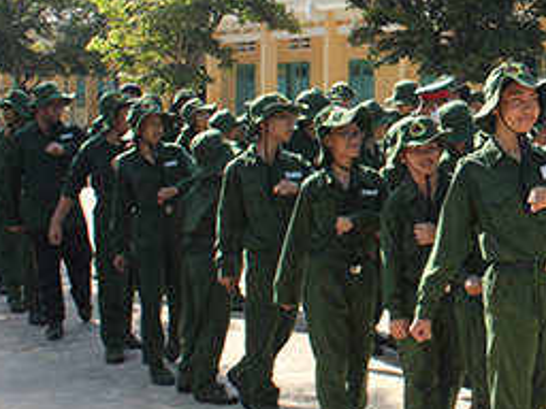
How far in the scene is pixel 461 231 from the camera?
16.9 ft

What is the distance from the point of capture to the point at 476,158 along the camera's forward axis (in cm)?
506

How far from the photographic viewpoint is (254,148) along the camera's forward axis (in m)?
7.17

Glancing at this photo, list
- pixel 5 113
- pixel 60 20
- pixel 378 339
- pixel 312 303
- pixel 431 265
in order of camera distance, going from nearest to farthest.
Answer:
pixel 431 265 < pixel 312 303 < pixel 378 339 < pixel 5 113 < pixel 60 20

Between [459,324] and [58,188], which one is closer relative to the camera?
[459,324]

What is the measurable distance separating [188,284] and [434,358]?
7.50ft

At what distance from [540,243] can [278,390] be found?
267 cm

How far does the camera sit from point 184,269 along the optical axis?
25.1 feet

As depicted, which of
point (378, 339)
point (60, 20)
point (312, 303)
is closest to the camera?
point (312, 303)

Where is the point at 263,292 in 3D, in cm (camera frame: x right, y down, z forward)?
(-6, 56, 700)

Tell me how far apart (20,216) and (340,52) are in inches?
802

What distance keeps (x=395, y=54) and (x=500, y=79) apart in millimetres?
14614

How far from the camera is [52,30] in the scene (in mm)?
39510

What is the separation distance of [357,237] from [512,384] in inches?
66.0

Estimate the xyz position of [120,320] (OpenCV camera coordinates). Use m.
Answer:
(-1.18, 0.92, 8.90)

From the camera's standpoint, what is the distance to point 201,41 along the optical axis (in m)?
27.9

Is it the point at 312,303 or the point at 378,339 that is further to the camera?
the point at 378,339

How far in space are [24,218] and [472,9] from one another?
10354 mm

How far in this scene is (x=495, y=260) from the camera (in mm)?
4948

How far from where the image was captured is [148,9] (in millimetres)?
27449

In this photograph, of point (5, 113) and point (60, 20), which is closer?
point (5, 113)

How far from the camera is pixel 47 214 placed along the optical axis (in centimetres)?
997

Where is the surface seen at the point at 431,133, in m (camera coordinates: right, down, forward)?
(0.82, -0.37, 5.69)
